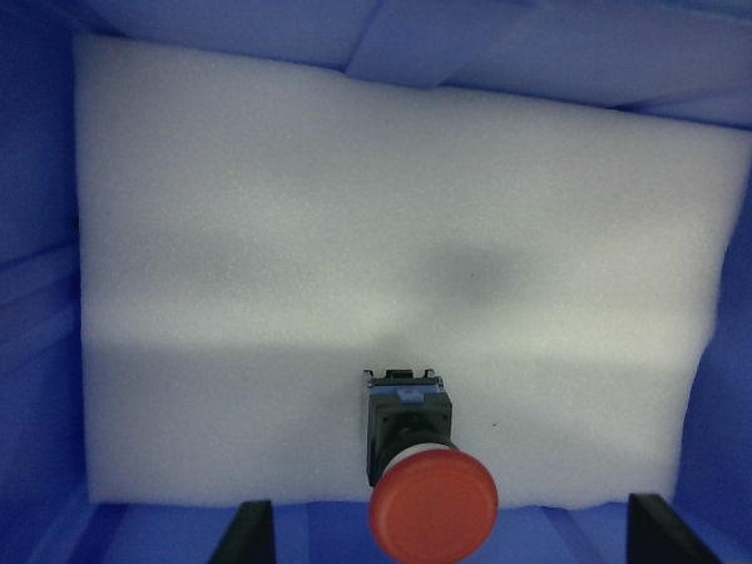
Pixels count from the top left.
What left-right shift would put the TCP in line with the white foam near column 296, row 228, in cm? left: 5.3 cm
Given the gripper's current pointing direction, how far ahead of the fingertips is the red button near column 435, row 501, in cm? roughly 0.7 cm
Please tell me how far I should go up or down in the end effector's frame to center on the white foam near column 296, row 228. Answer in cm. up: 7.8 cm
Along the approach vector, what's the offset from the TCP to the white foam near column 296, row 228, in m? roughly 0.069 m
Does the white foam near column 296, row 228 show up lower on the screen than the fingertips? no
